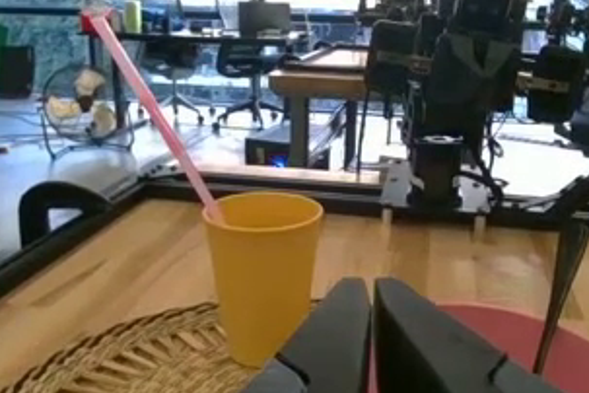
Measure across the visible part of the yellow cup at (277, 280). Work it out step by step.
Physical size ≈ 6.2 cm
Edges: (216, 280), (311, 280)
Apparent size = 311 − 216 = 95 px
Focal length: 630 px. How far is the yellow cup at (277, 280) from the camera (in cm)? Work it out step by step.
Depth = focal length × physical size / apparent size = 630 × 6.2 / 95 = 41.1 cm
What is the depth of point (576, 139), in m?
3.266
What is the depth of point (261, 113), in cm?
416.3
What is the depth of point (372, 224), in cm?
73.8
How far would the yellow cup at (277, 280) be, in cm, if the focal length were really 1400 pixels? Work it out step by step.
Depth = focal length × physical size / apparent size = 1400 × 6.2 / 95 = 91.4 cm
